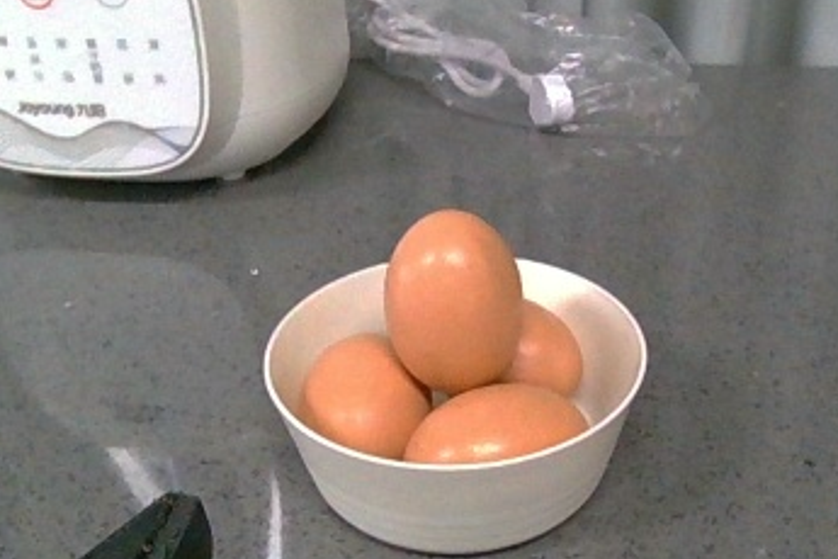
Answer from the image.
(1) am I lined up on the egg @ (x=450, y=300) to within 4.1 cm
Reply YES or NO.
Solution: NO.
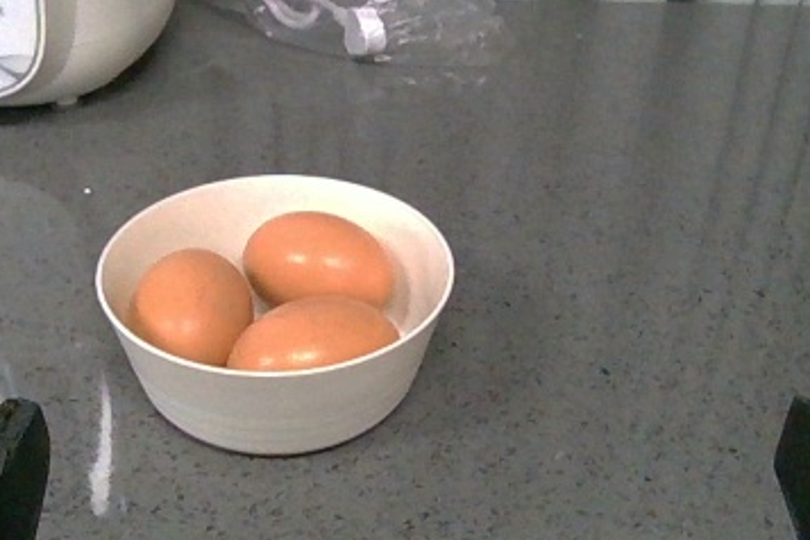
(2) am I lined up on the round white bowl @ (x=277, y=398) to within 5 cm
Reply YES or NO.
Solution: NO.
